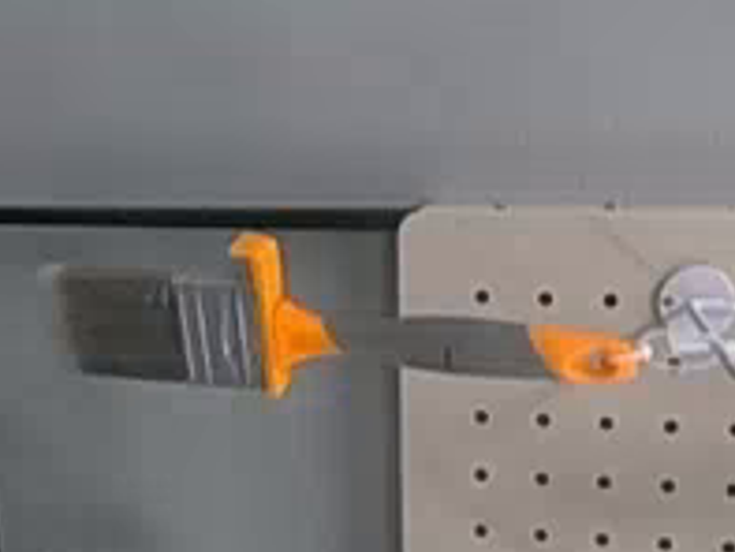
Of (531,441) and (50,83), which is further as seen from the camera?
(50,83)

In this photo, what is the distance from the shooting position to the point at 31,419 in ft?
1.59

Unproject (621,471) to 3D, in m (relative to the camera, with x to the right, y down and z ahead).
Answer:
(0.118, 0.091, 0.369)

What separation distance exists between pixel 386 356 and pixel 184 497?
21.4 cm

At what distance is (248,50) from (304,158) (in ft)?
0.20

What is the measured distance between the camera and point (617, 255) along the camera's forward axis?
0.35 meters

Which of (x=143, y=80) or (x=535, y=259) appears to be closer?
(x=535, y=259)

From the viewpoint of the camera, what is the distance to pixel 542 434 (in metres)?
0.38

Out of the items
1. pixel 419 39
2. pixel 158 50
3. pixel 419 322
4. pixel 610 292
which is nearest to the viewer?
pixel 419 322

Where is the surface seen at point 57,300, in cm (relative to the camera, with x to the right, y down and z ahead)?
(-12.2, 1.0, 33.2)

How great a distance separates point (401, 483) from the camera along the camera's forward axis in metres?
0.43

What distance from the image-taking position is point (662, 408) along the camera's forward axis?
0.36 metres

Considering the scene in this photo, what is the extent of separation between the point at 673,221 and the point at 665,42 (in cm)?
8.3

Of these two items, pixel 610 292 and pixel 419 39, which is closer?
pixel 610 292

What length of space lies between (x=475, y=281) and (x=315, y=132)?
0.11 metres

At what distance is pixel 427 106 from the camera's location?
38.9 centimetres

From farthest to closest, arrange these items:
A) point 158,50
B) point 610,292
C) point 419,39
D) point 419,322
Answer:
1. point 158,50
2. point 419,39
3. point 610,292
4. point 419,322

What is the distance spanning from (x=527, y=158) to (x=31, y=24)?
0.875 feet

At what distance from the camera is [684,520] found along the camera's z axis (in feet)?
1.20

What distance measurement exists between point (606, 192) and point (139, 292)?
212 mm

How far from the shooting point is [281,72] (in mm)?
405

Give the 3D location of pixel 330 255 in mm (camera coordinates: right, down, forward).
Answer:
(-18, -11, 416)

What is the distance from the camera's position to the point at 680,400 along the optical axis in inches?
14.03
